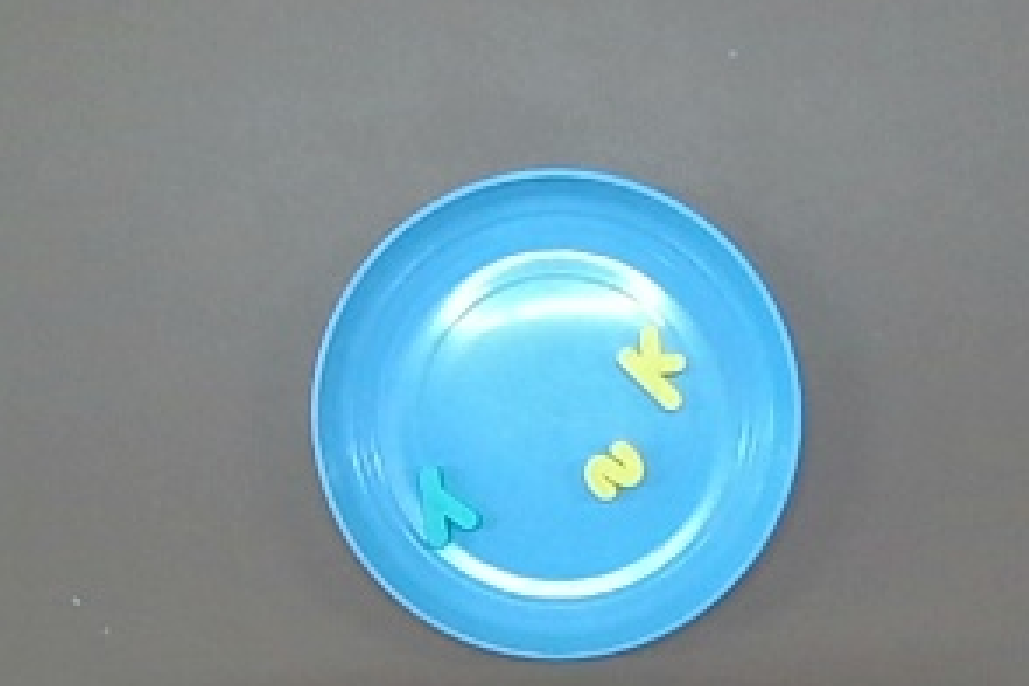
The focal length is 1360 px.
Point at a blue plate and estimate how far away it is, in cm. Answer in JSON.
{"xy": [558, 390], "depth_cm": 56.7}
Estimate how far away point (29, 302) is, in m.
0.569
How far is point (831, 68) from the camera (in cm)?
55.8
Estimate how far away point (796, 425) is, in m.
0.546
